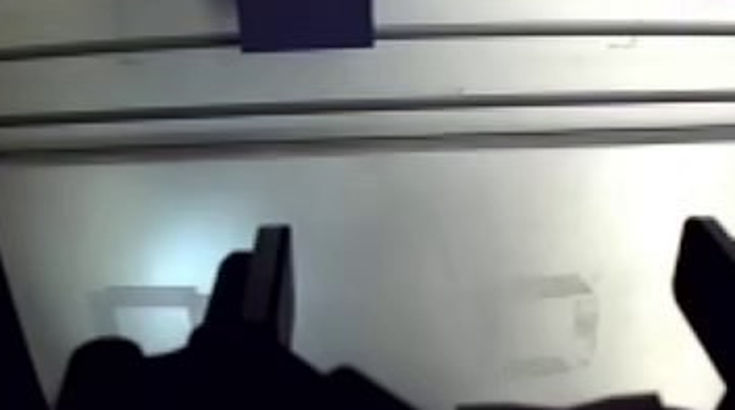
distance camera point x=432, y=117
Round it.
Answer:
Roughly 0.54 m.
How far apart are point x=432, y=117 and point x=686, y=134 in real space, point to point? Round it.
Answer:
Roughly 0.19 m.
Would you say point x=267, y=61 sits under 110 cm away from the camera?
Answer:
Yes.
